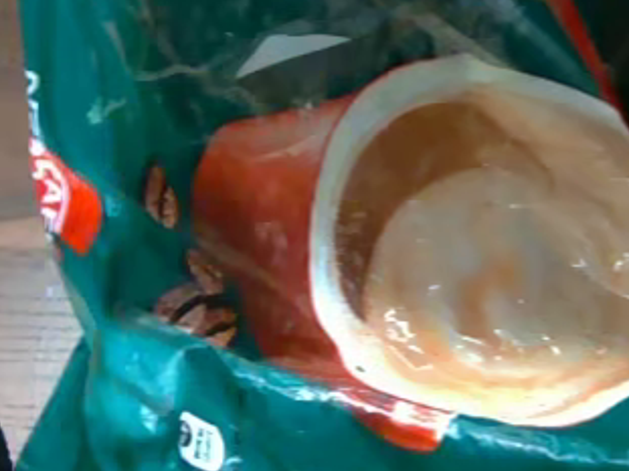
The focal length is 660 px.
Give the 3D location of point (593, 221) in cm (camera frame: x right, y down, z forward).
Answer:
(3.1, -0.2, 7.1)

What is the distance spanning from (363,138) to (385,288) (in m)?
0.020

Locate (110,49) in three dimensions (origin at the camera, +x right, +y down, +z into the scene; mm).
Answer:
(-28, -26, 94)

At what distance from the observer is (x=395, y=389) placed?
0.091m

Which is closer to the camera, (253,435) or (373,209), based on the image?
(373,209)

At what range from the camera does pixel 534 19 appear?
0.225ft

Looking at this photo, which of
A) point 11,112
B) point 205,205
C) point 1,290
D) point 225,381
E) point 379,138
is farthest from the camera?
point 1,290

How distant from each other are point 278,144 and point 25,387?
0.173 meters

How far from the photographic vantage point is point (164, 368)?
12.4 centimetres

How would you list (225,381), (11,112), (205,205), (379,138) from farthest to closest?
(11,112) → (225,381) → (205,205) → (379,138)

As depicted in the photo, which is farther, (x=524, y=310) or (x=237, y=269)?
(x=237, y=269)

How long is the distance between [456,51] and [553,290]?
0.030 metres

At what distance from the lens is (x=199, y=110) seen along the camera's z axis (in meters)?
0.088

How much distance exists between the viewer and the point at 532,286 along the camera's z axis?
0.077 metres

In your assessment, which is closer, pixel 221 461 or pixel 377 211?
pixel 377 211

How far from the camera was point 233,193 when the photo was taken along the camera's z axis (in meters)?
0.092

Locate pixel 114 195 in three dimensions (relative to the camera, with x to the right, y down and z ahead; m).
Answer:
(-0.033, -0.007, 0.114)

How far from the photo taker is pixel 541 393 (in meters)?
0.083

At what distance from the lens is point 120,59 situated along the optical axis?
9.2cm

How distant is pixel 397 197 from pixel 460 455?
5.5 cm

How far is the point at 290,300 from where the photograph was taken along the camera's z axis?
0.318 ft

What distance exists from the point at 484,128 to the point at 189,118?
1.57 inches

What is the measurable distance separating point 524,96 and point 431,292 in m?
0.027
